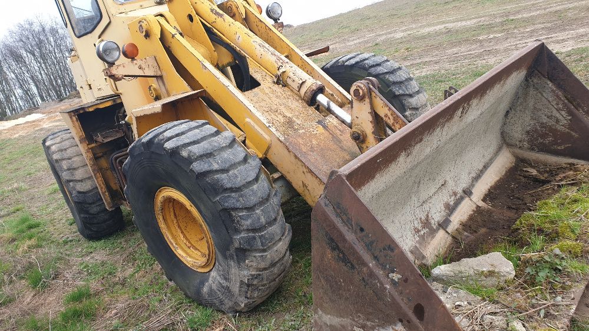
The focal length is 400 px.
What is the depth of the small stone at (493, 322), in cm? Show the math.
Edge pixels: (483, 322), (506, 322)
Physical span: about 12.9 cm
Apparent span = 506 - 483 = 23 px
Distance from the camera = focal length * physical span / apparent span = 400 * 12.9 / 23 = 224.3 cm
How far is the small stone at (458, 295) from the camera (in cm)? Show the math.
Edge pixels: (430, 284), (481, 300)
Physical span: about 32.7 cm
Apparent span = sqrt((481 - 430)^2 + (300 - 284)^2) = 53 px
Distance from the camera = focal length * physical span / apparent span = 400 * 32.7 / 53 = 246.8 cm
